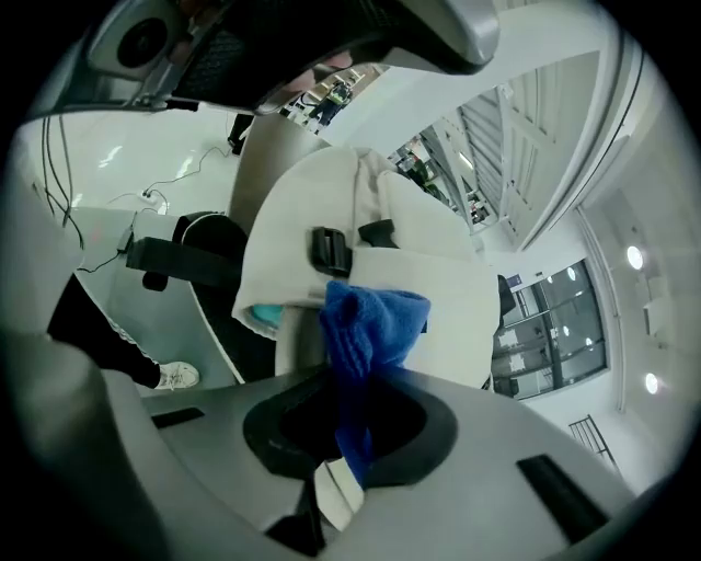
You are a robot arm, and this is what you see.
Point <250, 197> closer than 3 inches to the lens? no
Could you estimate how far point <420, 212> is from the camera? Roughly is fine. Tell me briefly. By my estimate, point <420, 212> is 6 inches from the camera.
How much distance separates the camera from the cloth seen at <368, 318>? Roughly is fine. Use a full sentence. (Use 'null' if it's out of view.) The picture puts the cloth seen at <368, 318> at a depth of 3 inches.
